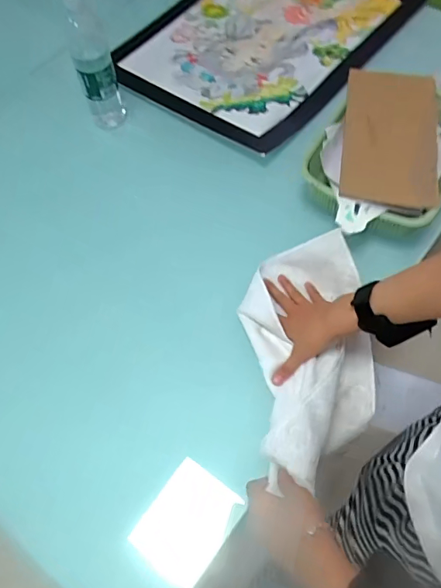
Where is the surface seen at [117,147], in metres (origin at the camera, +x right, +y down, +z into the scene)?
(-0.216, -0.305, 0.981)

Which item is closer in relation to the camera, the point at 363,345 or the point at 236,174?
the point at 363,345

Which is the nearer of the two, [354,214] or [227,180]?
[354,214]

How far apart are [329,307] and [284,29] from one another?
2.648 ft

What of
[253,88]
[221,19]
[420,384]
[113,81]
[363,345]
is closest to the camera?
[363,345]

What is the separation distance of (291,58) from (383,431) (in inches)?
38.62

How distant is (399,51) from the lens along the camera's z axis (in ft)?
4.081

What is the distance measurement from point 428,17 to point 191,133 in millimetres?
758

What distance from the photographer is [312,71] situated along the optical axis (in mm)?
1019

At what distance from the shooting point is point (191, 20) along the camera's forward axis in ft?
3.761

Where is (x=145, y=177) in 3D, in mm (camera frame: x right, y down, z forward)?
(-159, -246, 991)

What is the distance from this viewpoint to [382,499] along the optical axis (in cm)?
52.3

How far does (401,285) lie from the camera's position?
475 millimetres

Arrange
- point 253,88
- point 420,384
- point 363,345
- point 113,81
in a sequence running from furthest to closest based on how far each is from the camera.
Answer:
point 420,384
point 253,88
point 113,81
point 363,345

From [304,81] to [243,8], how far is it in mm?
320

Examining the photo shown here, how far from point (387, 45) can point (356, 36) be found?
0.100 meters

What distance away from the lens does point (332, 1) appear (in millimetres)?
1223

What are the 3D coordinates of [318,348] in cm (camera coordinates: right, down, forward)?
(13.1, 7.3, 62.1)

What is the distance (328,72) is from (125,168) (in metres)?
0.492

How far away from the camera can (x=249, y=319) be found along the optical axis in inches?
27.15

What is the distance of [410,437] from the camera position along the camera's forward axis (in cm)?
52.7

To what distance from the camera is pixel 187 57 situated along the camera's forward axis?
41.57 inches

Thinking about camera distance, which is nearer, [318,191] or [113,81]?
[318,191]
